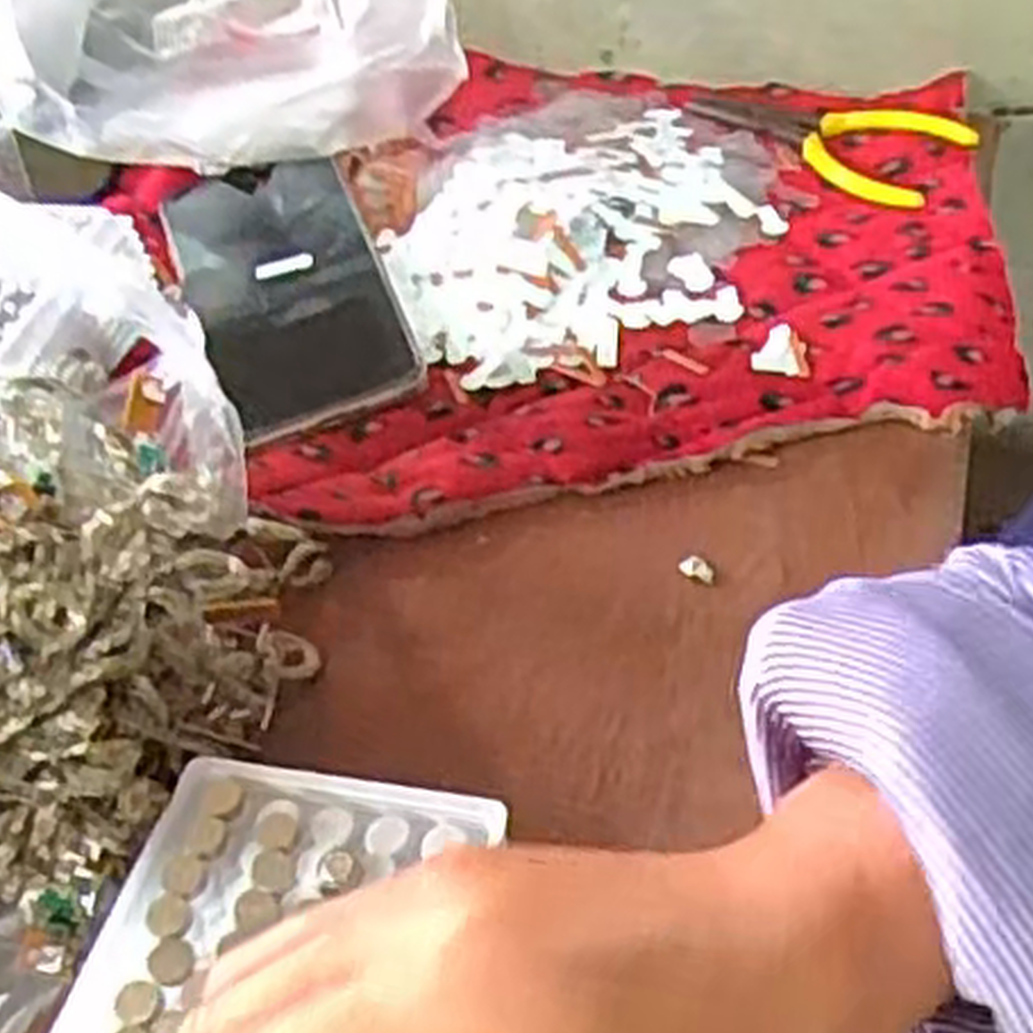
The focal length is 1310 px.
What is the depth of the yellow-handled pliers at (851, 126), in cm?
54.9
